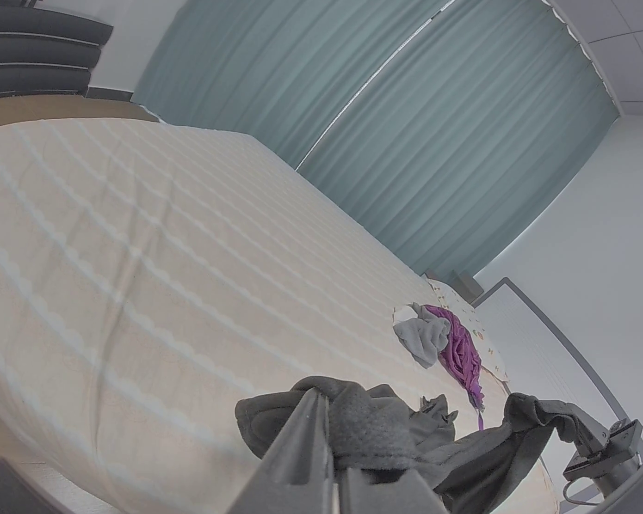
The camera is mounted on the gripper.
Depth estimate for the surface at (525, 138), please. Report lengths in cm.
134.8 centimetres
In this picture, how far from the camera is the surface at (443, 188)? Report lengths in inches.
63.6 inches
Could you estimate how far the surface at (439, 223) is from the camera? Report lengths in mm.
1730 millimetres
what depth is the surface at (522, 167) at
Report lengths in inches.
56.7 inches
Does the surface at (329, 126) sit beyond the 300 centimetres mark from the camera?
no
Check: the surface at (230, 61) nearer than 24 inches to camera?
no
